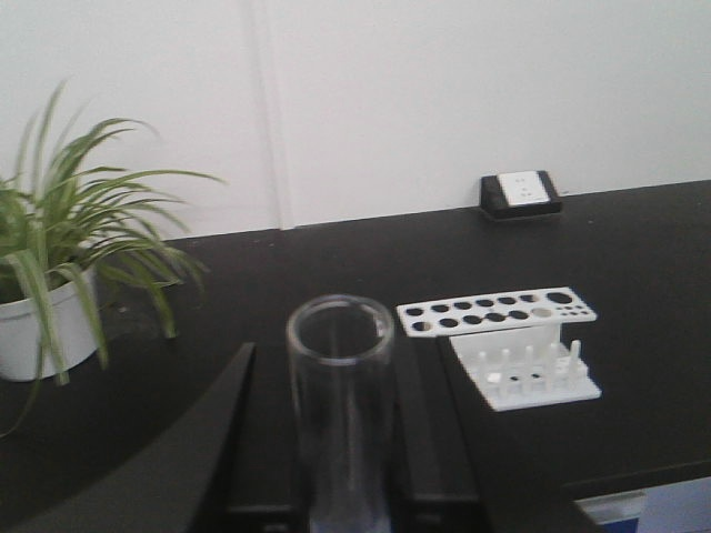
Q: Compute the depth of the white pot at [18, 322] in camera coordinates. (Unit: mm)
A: 681 millimeters.
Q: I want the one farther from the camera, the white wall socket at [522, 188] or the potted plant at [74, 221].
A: The white wall socket.
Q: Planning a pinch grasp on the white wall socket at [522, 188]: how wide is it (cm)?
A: 8.6 centimeters.
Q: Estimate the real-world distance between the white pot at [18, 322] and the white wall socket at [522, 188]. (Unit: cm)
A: 93.9 centimeters.
